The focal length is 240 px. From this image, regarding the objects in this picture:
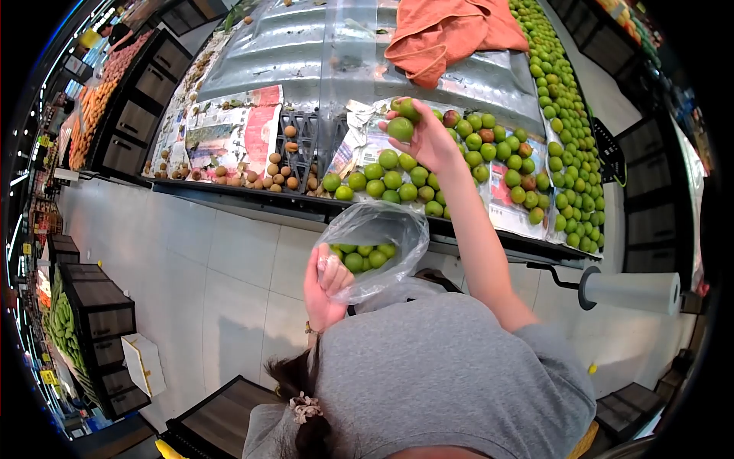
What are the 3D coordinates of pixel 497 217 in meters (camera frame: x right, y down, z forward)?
(0.281, -0.026, 0.429)

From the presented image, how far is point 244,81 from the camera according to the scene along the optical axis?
19.67 inches

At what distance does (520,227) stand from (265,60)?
0.747m

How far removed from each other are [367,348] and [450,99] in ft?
1.656

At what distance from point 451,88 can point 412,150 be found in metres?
0.234

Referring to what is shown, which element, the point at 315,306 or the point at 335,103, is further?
the point at 335,103

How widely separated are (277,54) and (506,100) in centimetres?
57.8

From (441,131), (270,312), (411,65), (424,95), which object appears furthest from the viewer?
(270,312)

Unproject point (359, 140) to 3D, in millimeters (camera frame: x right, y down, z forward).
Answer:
(-4, -192, 481)

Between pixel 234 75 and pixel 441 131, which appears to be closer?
pixel 441 131

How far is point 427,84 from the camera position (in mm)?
412

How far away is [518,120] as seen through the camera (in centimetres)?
42.6

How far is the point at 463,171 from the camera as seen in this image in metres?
0.309

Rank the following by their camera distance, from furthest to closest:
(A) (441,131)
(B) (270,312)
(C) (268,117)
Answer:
1. (B) (270,312)
2. (C) (268,117)
3. (A) (441,131)

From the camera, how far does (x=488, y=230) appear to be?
1.060ft

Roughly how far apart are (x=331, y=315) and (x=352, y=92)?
1.488 feet

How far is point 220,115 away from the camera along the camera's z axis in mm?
527

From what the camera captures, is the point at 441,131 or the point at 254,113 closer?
the point at 441,131

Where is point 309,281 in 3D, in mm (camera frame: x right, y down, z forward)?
(-72, 71, 313)

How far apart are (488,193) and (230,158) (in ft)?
2.074

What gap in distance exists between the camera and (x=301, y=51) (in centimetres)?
44.9

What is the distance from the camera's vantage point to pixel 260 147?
1.706 feet

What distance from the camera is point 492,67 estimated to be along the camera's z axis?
0.383m
